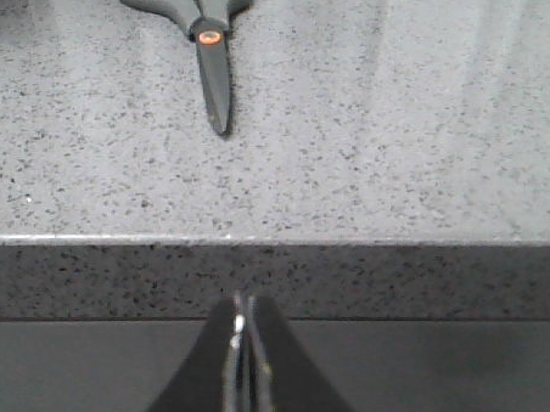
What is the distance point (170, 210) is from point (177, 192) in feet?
0.033

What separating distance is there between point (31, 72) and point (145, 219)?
0.127 m

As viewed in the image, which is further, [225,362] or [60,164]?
[60,164]

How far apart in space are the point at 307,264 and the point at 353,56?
14.2 centimetres

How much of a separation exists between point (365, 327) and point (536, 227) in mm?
68

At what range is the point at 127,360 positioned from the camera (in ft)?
0.764

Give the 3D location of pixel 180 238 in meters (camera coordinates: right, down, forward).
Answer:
(-0.031, 0.011, 0.197)

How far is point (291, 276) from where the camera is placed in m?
0.207

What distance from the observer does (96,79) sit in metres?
0.277

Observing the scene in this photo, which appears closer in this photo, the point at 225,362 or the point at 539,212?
the point at 225,362

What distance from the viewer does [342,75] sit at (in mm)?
287

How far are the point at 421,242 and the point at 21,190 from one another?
0.465 feet

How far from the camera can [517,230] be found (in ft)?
0.674

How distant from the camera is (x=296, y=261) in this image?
203 millimetres

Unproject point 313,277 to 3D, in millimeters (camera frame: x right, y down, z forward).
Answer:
(13, 25, 208)

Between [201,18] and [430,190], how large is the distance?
16.6 cm

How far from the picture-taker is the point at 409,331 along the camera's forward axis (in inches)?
8.87

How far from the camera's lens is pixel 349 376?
0.240m

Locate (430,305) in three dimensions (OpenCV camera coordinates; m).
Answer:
(0.055, 0.035, 0.217)

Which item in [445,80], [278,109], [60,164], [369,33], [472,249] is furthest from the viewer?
[369,33]

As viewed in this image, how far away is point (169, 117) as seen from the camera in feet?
0.832

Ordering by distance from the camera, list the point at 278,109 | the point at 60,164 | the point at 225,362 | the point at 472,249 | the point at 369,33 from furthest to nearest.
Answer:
the point at 369,33, the point at 278,109, the point at 60,164, the point at 472,249, the point at 225,362
